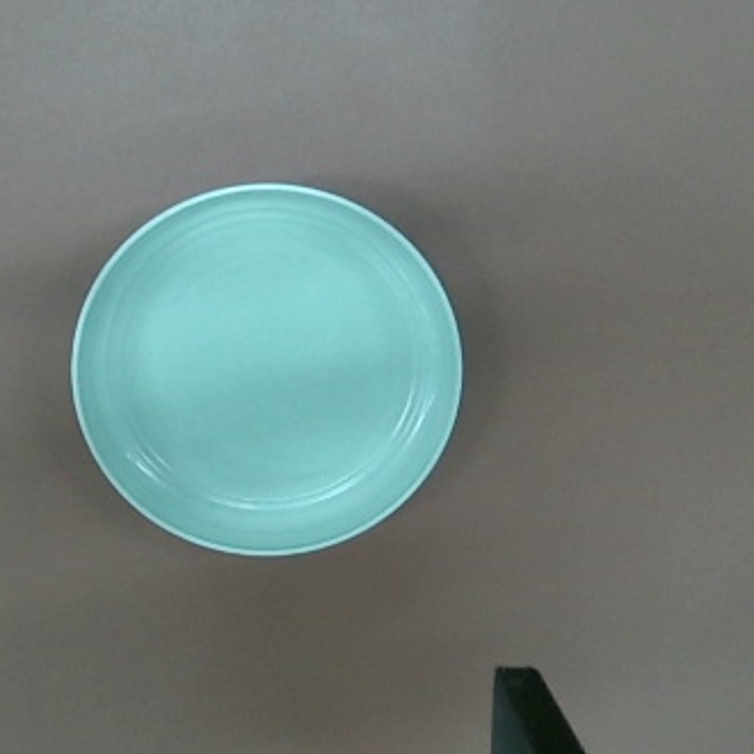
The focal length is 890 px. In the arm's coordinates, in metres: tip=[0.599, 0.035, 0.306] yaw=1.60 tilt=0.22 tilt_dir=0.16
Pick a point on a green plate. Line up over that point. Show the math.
Green plate: at (266, 366)
Going straight down, the gripper lands at: (252, 293)
Error right in the image ≈ 0.006 m
Error up in the image ≈ -0.039 m
Image right, in the arm's axes = (cos(yaw), sin(yaw)) = (cos(1.60), sin(1.60)) = (-0.029, 1.000)
Image up, in the arm's axes = (-sin(yaw), cos(yaw)) = (-1.000, -0.029)
Move = error right · image right + error up · image up = 0.006 · (-0.029, 1.000) + (-0.039) · (-1.000, -0.029) = (0.039, 0.007) m
New position = tip + move = (0.599, 0.035) + (0.039, 0.007) = (0.638, 0.042) m
Distance to move = √(0.039² + 0.007²) = 0.040 m
Lined up before the move (within 0.02 m)? 0.040 ≥ 0.02, so no
